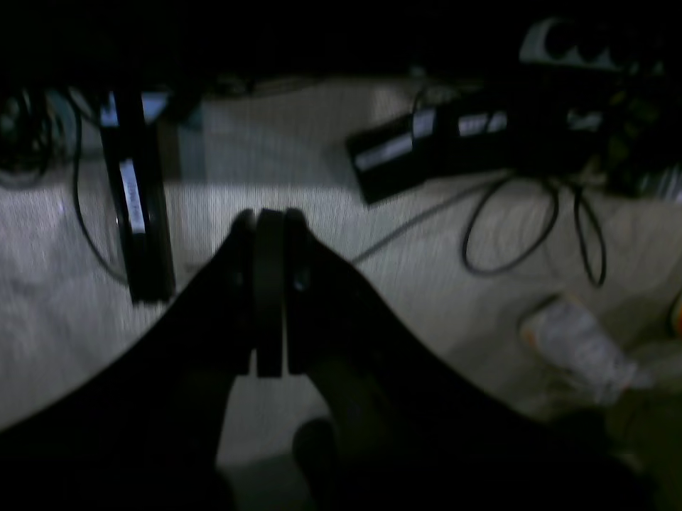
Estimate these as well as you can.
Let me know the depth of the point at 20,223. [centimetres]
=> 46.4 centimetres
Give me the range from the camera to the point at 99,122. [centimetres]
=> 43.7 centimetres
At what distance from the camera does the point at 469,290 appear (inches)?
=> 28.0 inches
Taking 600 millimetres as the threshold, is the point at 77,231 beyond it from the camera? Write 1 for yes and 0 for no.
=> 0
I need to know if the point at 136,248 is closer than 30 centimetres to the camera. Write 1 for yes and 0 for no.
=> 0
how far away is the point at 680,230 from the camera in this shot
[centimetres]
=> 73.7 centimetres
